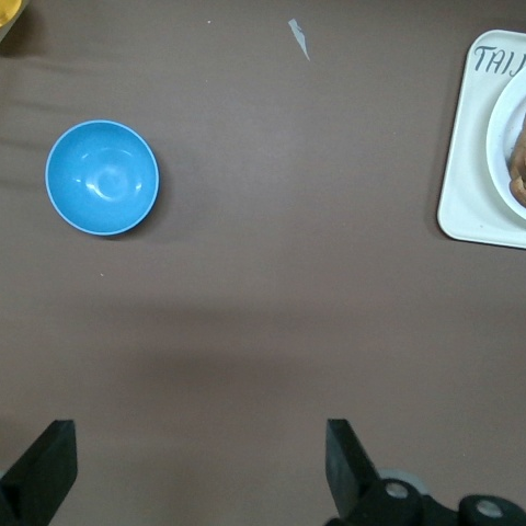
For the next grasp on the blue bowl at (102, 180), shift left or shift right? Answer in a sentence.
I'm going with left.
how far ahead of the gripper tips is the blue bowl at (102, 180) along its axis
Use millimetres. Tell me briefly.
Roughly 392 mm ahead of the tips.
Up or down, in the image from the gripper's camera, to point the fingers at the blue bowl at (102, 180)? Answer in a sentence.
I'd say up.
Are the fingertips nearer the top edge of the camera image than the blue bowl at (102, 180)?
No.
